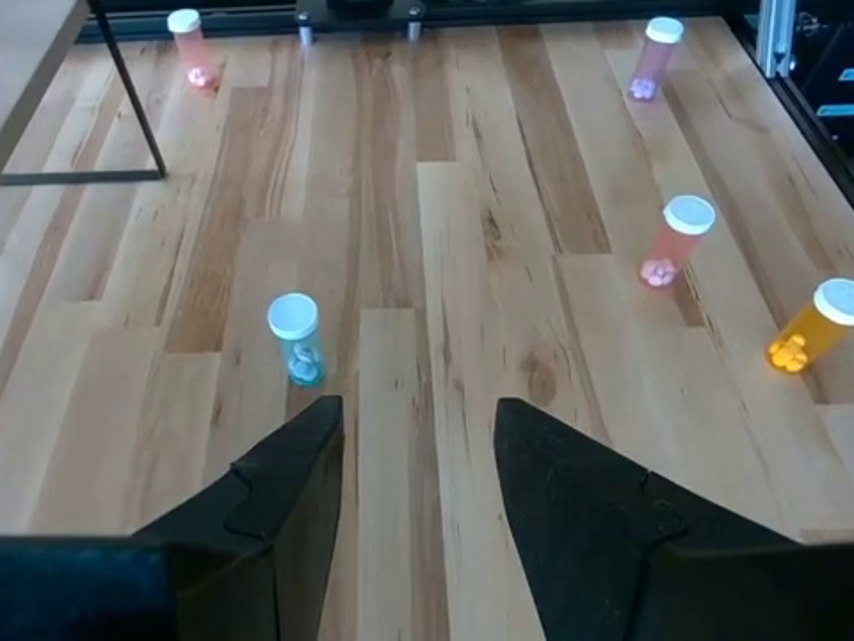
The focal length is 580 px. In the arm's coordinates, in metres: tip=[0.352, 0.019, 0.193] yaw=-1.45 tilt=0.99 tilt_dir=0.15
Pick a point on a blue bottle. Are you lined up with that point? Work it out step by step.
Blue bottle: at (294, 339)
Spot straight below the gripper: (421, 624)
Gap right in the picture ≈ -0.062 m
Gap up in the picture ≈ 0.126 m
Picture right, in the arm's axes = (cos(yaw), sin(yaw)) = (cos(-1.45), sin(-1.45)) = (0.121, -0.993)
Picture up, in the arm's axes = (-sin(yaw), cos(yaw)) = (0.993, 0.121)
Move = gap right × picture right + gap up × picture up = -0.062 × (0.121, -0.993) + 0.126 × (0.993, 0.121) = (0.118, 0.077) m
Goal = tip + move = (0.352, 0.019) + (0.118, 0.077) = (0.470, 0.096) m
Distance to move = √(0.118² + 0.077²) = 0.141 m
Lined up (within 0.02 m)? 0.141 ≥ 0.02, so no
